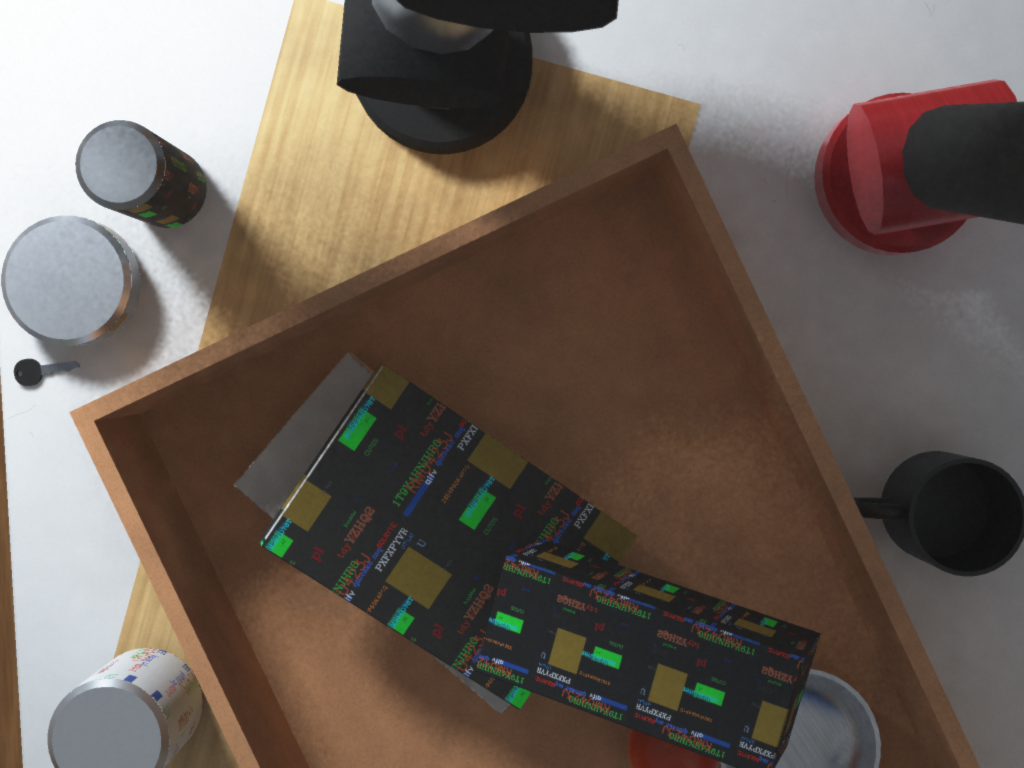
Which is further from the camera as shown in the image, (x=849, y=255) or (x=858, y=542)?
(x=849, y=255)

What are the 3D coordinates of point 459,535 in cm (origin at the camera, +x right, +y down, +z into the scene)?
(-3.3, 9.4, 97.8)

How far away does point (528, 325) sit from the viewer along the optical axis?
1052mm

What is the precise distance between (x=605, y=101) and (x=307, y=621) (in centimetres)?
40.2

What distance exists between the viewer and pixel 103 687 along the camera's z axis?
3.111ft

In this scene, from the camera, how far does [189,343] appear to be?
41.55 inches

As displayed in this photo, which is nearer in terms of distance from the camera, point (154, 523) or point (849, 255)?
point (154, 523)

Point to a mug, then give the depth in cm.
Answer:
(951,512), 105.3 cm

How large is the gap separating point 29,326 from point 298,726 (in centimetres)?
31.9

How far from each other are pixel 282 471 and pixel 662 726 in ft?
0.985

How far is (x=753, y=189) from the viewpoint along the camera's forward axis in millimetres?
1054

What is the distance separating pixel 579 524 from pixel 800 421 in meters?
0.156

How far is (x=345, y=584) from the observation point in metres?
0.968

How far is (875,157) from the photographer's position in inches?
35.92

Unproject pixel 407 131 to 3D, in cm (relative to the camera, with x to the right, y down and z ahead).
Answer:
(-6.8, -16.4, 101.8)

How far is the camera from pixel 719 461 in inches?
41.46

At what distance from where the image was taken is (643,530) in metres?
1.054
